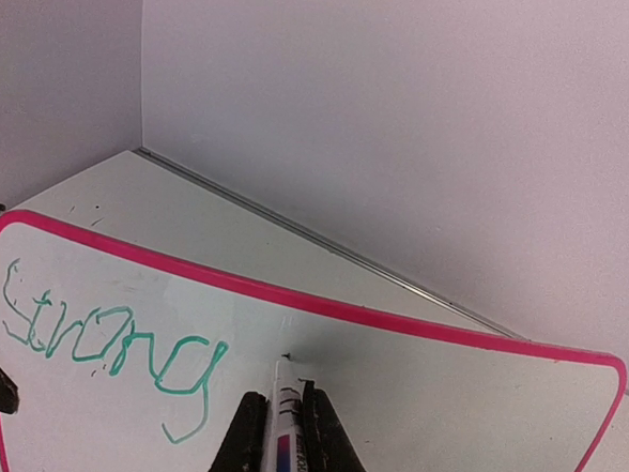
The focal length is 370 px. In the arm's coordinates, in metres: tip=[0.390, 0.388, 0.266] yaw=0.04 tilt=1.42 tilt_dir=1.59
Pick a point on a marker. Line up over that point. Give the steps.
Marker: at (284, 460)
Going straight down, the gripper lands at: (290, 405)
Gap right in the image ~ -0.006 m
Gap up in the image ~ -0.024 m
Image right, in the arm's axes = (cos(yaw), sin(yaw)) = (cos(0.04), sin(0.04)) = (0.999, 0.040)
Image up, in the arm's axes = (-sin(yaw), cos(yaw)) = (-0.040, 0.999)
Move = gap right * image right + gap up * image up = -0.006 * (0.999, 0.040) + (-0.024) * (-0.040, 0.999) = (-0.005, -0.024) m
New position = tip + move = (0.390, 0.388) + (-0.005, -0.024) = (0.385, 0.364) m
Length of the move = sqrt((-0.005)**2 + (-0.024)**2) = 0.025 m
Lined up to begin with (within 0.02 m)? 0.025 >= 0.02, so no
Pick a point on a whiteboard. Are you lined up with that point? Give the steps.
Whiteboard: at (132, 394)
Going straight down, the gripper lands at: (290, 405)
Gap right in the image ~ -0.065 m
Gap up in the image ~ 0.031 m
Image right, in the arm's axes = (cos(yaw), sin(yaw)) = (cos(0.04), sin(0.04)) = (0.999, 0.040)
Image up, in the arm's axes = (-sin(yaw), cos(yaw)) = (-0.040, 0.999)
Move = gap right * image right + gap up * image up = -0.065 * (0.999, 0.040) + 0.031 * (-0.040, 0.999) = (-0.066, 0.028) m
New position = tip + move = (0.390, 0.388) + (-0.066, 0.028) = (0.324, 0.416) m
Length of the move = sqrt((-0.066)**2 + 0.028**2) = 0.072 m
Lined up (within 0.02 m)? 0.072 >= 0.02, so no
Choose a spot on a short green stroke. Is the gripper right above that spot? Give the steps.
Short green stroke: at (29, 338)
Going straight down, the gripper lands at: (290, 405)
Gap right in the image ~ -0.128 m
Gap up in the image ~ 0.045 m
Image right, in the arm's axes = (cos(yaw), sin(yaw)) = (cos(0.04), sin(0.04)) = (0.999, 0.040)
Image up, in the arm's axes = (-sin(yaw), cos(yaw)) = (-0.040, 0.999)
Move = gap right * image right + gap up * image up = -0.128 * (0.999, 0.040) + 0.045 * (-0.040, 0.999) = (-0.130, 0.040) m
New position = tip + move = (0.390, 0.388) + (-0.130, 0.040) = (0.260, 0.428) m
Length of the move = sqrt((-0.130)**2 + 0.040**2) = 0.136 m
Lined up (within 0.02 m)? 0.136 >= 0.02, so no
